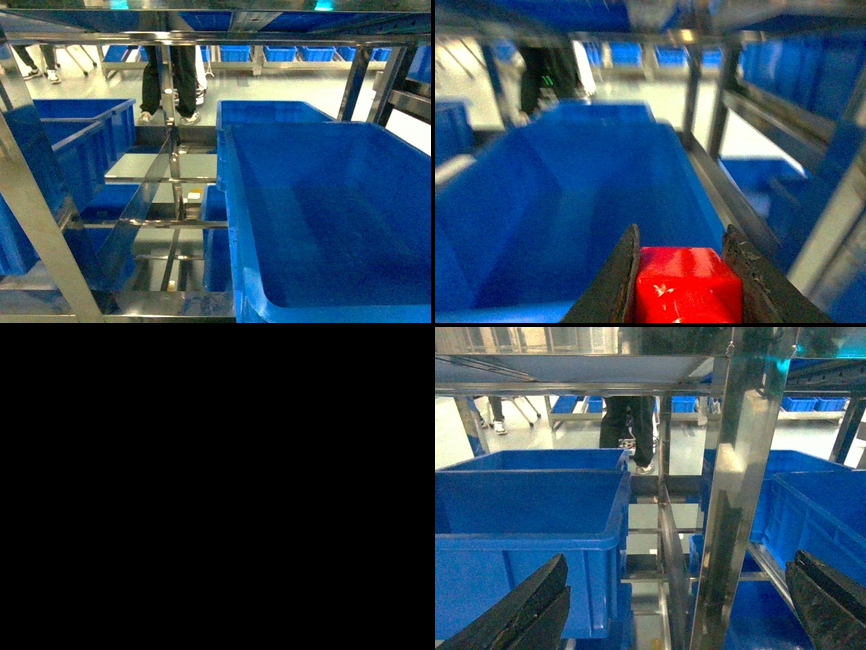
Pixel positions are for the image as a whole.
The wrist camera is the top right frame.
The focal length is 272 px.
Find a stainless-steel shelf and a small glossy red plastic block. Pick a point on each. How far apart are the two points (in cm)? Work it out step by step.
Stainless-steel shelf: at (728, 101), depth ≈ 90.0 cm
Small glossy red plastic block: at (687, 290), depth ≈ 7.2 cm
Gap across the image ≈ 34.8 cm
Depth gap = 90.0 − 7.2 = 82.8 cm
Total distance = √(gap across the image² + depth gap²) = √(34.8² + 82.8²) = 89.8 cm
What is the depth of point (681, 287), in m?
0.073
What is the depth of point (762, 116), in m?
0.681
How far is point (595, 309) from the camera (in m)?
0.062
